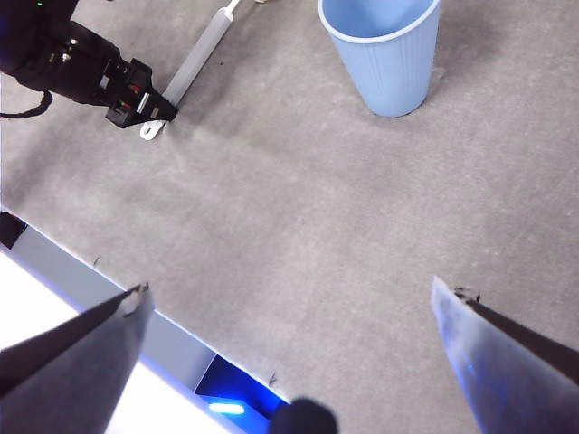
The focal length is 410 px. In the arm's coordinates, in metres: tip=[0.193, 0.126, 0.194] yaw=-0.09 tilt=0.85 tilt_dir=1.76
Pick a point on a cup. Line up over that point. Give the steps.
Cup: at (380, 54)
Spot straight below the gripper: (368, 356)
Offset right in the picture ≈ 0.032 m
Offset up in the picture ≈ 0.177 m
Picture right, in the arm's axes = (cos(yaw), sin(yaw)) = (cos(-0.09), sin(-0.09)) = (0.996, -0.090)
Picture up, in the arm's axes = (-sin(yaw), cos(yaw)) = (0.090, 0.996)
Move = offset right · picture right + offset up · picture up = 0.032 · (0.996, -0.090) + 0.177 · (0.090, 0.996) = (0.048, 0.173) m
New position = tip + move = (0.193, 0.126) + (0.048, 0.173) = (0.241, 0.299) m
Distance to move = √(0.048² + 0.173²) = 0.180 m
Lined up before the move (within 0.02 m)? 0.180 ≥ 0.02, so no
